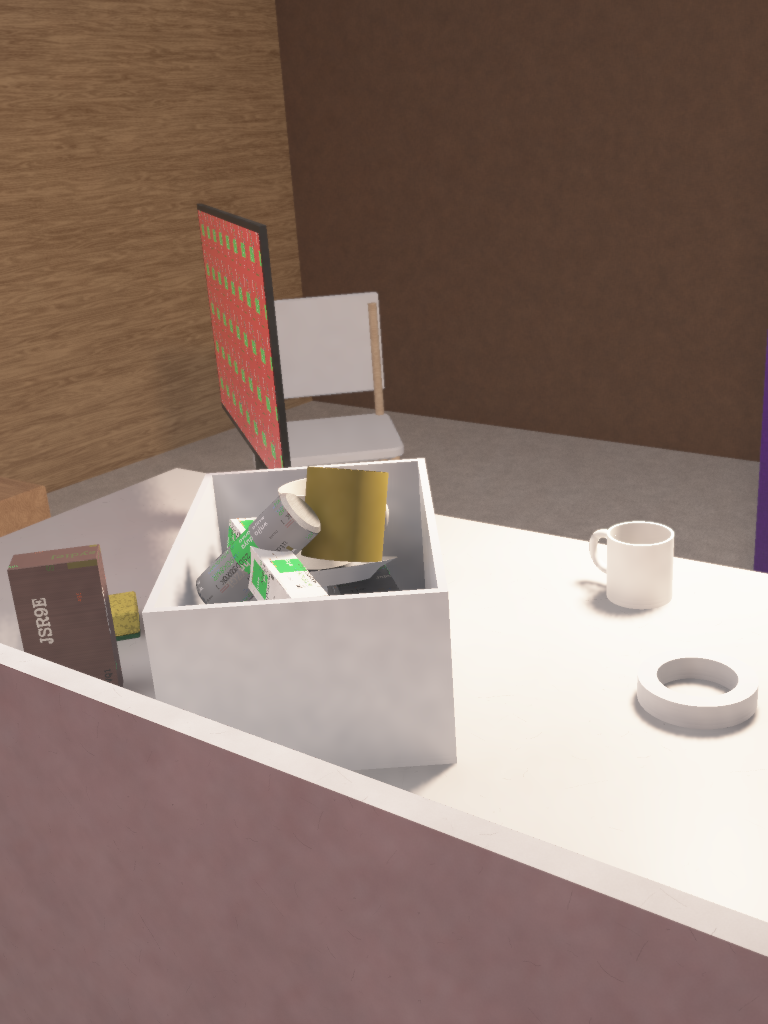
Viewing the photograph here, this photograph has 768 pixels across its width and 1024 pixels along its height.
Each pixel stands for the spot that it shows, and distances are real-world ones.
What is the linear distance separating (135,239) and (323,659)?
3.932 m

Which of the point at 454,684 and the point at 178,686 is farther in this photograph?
the point at 454,684

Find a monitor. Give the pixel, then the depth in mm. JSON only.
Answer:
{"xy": [245, 332], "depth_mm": 1358}

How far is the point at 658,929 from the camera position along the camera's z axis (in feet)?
1.546

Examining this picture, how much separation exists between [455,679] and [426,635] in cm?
20.2

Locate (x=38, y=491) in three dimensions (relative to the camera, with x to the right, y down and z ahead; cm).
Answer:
(-80.8, -4.8, 244.1)

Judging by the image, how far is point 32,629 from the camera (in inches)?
41.17

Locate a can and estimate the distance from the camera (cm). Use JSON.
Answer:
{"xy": [263, 533], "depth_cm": 100.5}

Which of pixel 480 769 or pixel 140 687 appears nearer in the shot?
pixel 480 769

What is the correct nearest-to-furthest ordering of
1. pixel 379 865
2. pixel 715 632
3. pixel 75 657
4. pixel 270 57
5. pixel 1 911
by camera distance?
pixel 379 865 < pixel 1 911 < pixel 75 657 < pixel 715 632 < pixel 270 57

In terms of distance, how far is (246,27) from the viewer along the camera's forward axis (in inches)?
187.29

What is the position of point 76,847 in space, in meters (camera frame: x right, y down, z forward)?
(-0.225, 0.246, 0.765)

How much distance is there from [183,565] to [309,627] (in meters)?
0.199

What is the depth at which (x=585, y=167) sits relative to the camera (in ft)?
13.671

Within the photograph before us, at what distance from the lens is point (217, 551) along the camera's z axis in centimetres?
123.5

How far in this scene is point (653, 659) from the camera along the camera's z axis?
1.045 meters

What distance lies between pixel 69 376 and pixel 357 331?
5.267 ft

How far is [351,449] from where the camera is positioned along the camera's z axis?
3.035 m

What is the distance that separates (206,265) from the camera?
1623 millimetres
